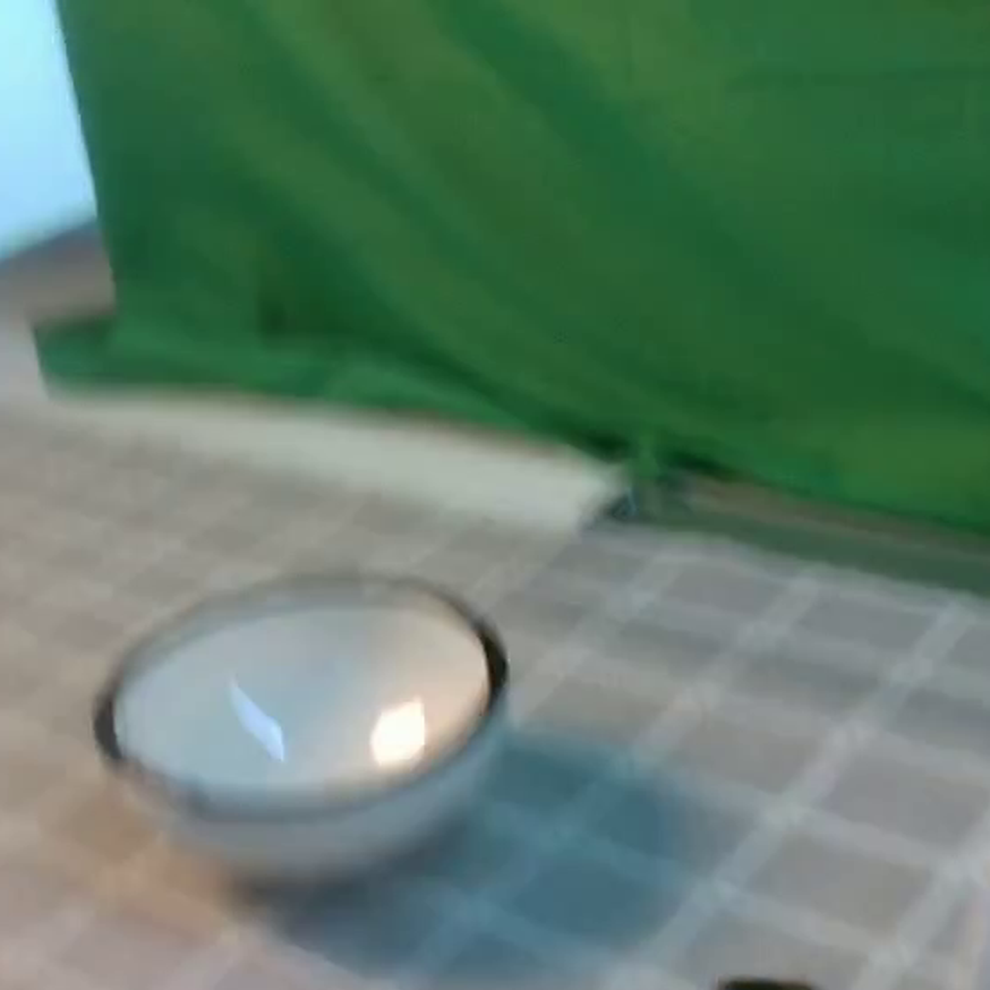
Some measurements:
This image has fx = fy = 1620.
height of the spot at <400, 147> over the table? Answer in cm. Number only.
11.4
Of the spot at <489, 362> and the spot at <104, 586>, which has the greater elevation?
spot at <489, 362>
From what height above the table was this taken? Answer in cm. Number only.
28.4
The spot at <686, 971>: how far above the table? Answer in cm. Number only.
0.0
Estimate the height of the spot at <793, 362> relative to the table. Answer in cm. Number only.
5.0
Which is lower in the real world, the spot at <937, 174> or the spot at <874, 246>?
spot at <874, 246>
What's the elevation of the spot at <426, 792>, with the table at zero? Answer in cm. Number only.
4.2
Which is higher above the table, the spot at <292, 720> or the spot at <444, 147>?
spot at <444, 147>
